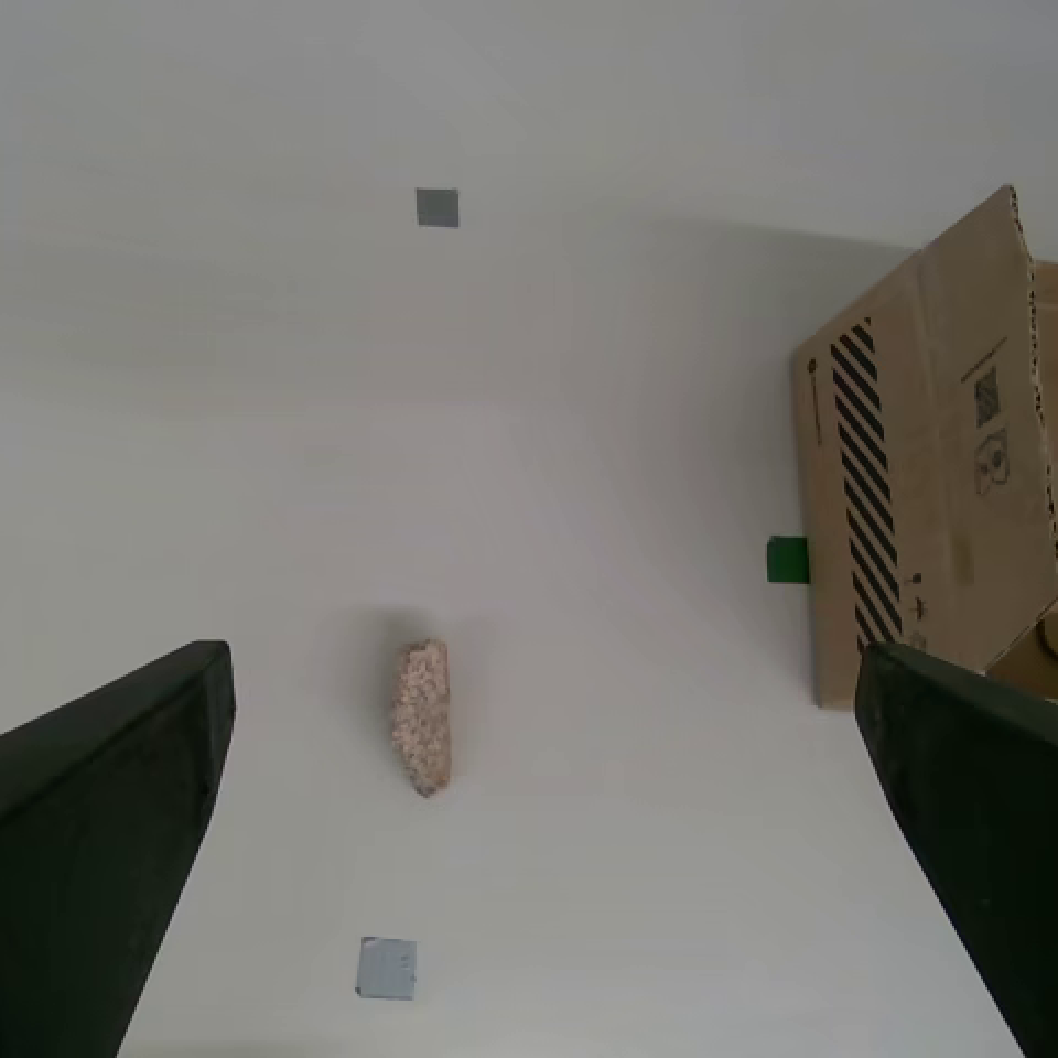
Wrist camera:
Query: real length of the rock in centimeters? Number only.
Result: 6.8
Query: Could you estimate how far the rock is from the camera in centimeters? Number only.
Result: 37.9
